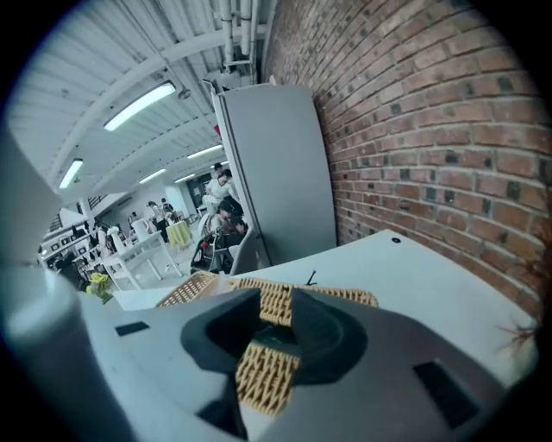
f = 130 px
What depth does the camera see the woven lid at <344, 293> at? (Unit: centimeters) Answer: 13.5
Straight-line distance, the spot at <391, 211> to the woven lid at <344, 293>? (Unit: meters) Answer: 0.531
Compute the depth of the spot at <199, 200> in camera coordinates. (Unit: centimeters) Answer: 400.4
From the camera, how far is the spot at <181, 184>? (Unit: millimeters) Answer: 3682
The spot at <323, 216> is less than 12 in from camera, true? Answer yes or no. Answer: no
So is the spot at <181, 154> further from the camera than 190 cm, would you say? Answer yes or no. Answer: yes
